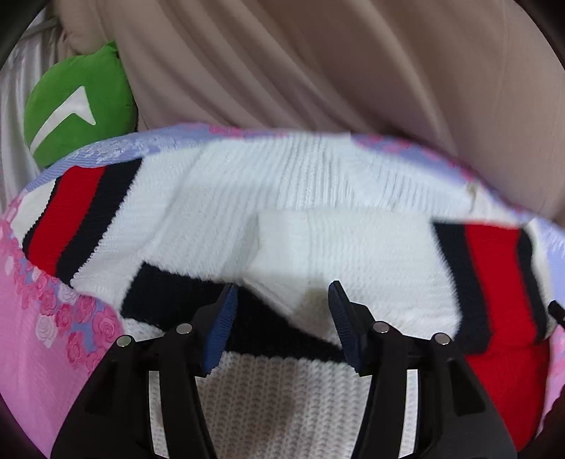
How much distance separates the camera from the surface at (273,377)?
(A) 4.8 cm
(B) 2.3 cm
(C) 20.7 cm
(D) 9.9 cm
(D) 9.9 cm
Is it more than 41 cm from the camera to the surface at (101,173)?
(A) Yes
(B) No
(B) No
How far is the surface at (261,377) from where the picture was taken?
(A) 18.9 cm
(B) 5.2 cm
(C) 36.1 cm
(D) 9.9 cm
(D) 9.9 cm
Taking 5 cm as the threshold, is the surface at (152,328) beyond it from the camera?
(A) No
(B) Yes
(B) Yes
